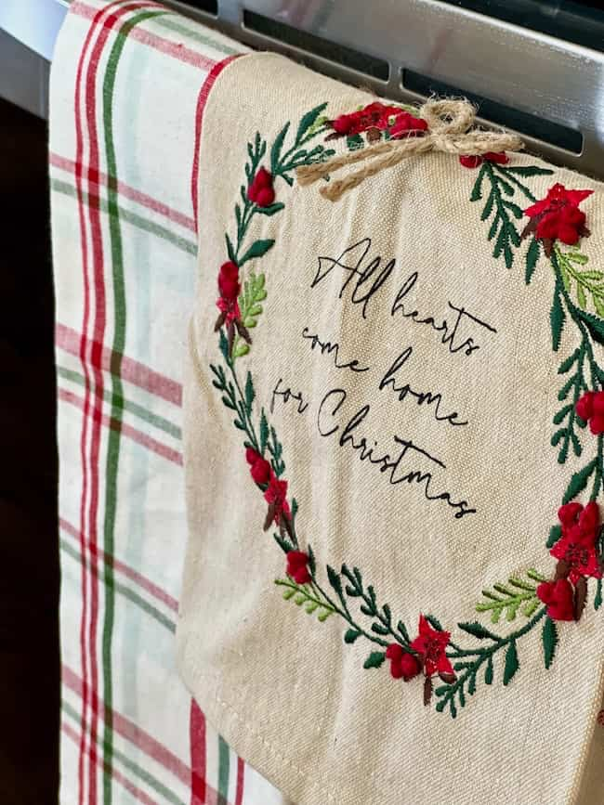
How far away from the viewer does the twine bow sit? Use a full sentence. Relative to the camera, the twine bow sits at a depth of 67.5 centimeters.
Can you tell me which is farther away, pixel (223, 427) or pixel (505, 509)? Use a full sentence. In this photo, of pixel (223, 427) and pixel (505, 509), the more distant one is pixel (223, 427).
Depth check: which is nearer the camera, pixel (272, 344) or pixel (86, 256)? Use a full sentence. Of pixel (272, 344) and pixel (86, 256), the lower depth value goes to pixel (272, 344).
